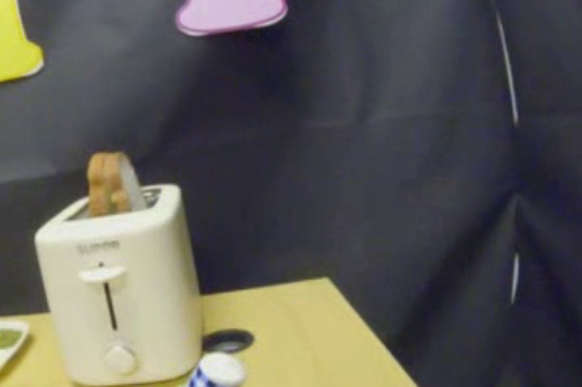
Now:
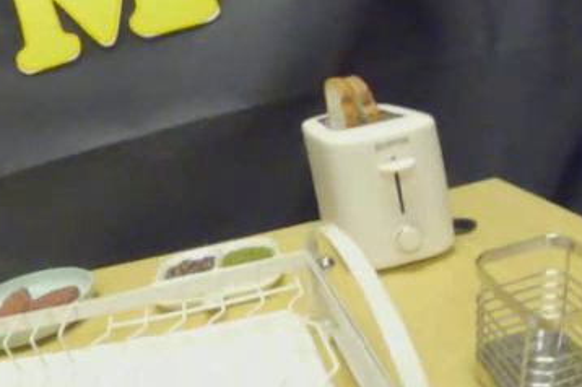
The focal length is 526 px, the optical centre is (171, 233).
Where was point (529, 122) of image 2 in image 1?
[398, 207]
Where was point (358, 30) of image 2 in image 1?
[191, 91]
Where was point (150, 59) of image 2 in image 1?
out of view
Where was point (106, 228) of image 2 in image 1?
out of view
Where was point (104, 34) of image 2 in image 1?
out of view
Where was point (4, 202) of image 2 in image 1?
out of view
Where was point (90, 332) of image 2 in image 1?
out of view
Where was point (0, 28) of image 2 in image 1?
out of view
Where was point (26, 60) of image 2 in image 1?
out of view
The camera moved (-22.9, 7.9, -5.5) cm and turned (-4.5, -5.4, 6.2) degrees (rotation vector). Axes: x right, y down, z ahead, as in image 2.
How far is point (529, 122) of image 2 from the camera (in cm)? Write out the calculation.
Same point in image 1: (398, 207)
Lens distortion: too large to triangulate
Depth by eye ≈ 71.6 cm
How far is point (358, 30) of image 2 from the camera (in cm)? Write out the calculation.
Same point in image 1: (191, 91)
Lens distortion: too large to triangulate
Depth by eye ≈ 72.2 cm
